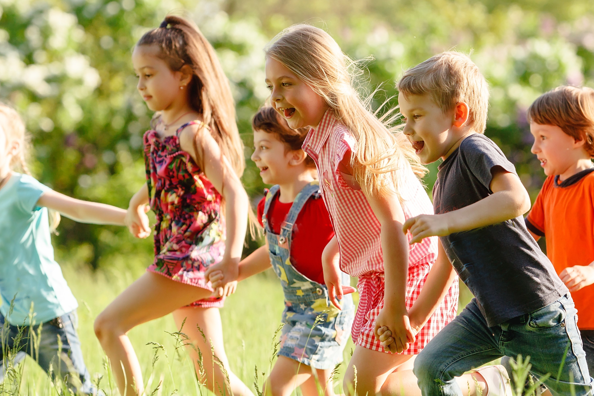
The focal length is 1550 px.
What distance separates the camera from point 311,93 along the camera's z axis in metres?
5.53

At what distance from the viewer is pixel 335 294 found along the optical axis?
5.71 m

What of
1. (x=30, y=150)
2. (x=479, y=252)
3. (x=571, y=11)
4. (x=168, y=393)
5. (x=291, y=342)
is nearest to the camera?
(x=479, y=252)

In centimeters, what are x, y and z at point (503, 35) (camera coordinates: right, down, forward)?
(552, -434, 4131)

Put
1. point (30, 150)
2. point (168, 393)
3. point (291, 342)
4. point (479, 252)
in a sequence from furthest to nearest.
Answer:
point (30, 150) > point (168, 393) > point (291, 342) > point (479, 252)

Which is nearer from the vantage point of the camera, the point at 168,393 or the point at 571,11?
the point at 168,393

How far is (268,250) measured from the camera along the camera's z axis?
21.4 ft

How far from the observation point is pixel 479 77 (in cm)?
534

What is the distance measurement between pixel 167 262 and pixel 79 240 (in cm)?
1235

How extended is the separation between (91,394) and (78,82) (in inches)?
514

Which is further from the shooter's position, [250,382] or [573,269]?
[250,382]

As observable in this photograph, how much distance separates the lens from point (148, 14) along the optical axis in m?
20.4

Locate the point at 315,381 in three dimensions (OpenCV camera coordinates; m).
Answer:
(0.07, 0.73, 6.20)

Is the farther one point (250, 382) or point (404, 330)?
point (250, 382)

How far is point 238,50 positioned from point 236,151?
12704mm

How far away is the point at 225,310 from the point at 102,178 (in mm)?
9025

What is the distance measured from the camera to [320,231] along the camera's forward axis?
20.4 ft

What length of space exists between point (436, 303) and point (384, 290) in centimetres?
28

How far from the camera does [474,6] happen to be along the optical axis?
52460mm

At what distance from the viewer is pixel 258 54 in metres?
19.2

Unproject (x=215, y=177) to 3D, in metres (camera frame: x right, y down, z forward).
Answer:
(-0.35, -0.09, 6.68)

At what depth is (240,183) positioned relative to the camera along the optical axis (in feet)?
22.2

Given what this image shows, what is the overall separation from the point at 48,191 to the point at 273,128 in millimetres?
1260
